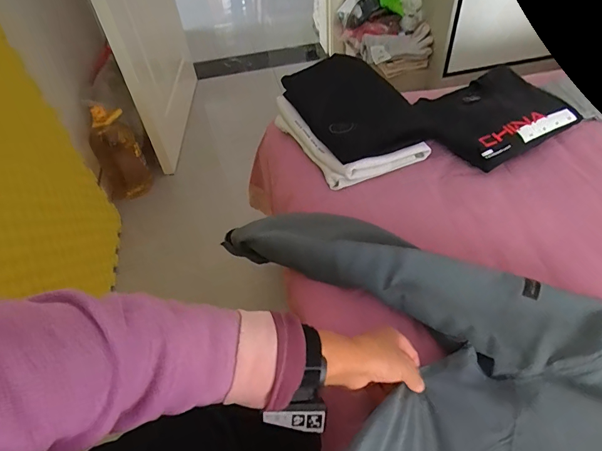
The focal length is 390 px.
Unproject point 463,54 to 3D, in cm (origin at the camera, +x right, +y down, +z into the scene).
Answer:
(73.8, -77.8, 178.4)

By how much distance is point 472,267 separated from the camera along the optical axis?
1.812 ft

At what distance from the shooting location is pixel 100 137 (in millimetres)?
1412

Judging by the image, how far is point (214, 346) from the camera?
12.92 inches

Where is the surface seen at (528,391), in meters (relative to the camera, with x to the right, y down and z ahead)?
(0.265, 0.193, 0.456)

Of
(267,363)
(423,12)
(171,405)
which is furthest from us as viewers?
(423,12)

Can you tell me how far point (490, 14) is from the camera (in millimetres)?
1677

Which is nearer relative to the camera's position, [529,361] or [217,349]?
[217,349]

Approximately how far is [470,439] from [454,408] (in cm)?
3.2

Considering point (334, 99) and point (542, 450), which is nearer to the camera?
point (542, 450)

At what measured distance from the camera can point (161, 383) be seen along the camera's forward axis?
30.5 centimetres

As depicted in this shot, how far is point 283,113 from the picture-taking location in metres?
0.879

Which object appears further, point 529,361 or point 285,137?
point 285,137

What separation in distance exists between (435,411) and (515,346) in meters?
0.136

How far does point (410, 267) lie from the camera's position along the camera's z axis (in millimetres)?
536

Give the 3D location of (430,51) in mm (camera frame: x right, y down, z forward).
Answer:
(599, -808, 1819)

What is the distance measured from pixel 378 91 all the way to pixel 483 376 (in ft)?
1.629

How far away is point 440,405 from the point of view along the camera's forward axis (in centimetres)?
44.1

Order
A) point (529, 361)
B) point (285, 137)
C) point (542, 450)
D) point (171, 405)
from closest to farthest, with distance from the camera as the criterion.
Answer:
1. point (171, 405)
2. point (542, 450)
3. point (529, 361)
4. point (285, 137)

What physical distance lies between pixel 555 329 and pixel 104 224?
126.3 cm

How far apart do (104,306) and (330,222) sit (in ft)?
1.322

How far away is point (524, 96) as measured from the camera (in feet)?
2.866

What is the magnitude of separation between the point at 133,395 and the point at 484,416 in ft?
1.212
